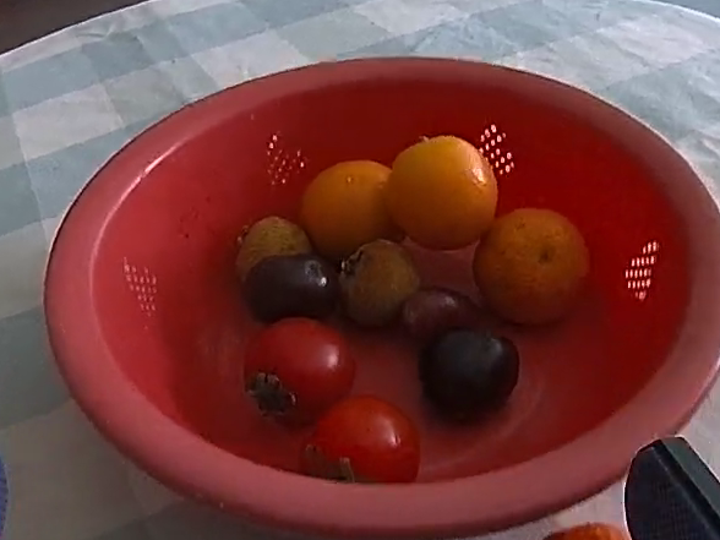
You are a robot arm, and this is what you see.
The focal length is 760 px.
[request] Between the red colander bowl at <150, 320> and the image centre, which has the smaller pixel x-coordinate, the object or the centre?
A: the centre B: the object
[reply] B
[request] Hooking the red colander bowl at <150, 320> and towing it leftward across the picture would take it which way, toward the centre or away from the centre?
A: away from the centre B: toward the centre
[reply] A
